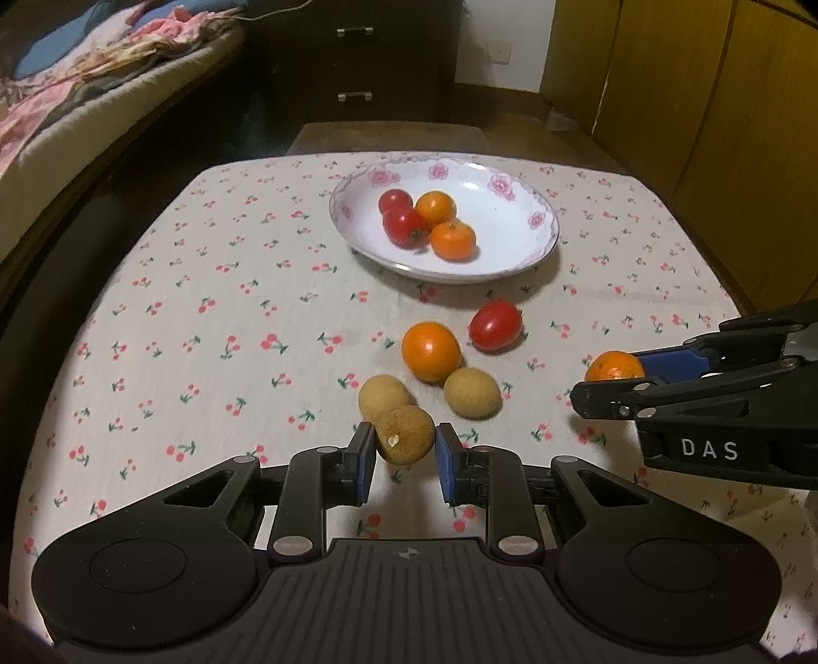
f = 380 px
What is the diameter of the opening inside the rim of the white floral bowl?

Roughly 0.176 m

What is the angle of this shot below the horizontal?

Roughly 51 degrees

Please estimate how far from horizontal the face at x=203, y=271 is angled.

Roughly 0 degrees

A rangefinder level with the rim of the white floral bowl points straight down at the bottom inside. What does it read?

Roughly 0.030 m

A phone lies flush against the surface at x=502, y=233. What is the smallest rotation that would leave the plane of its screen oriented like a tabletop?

Roughly 10 degrees

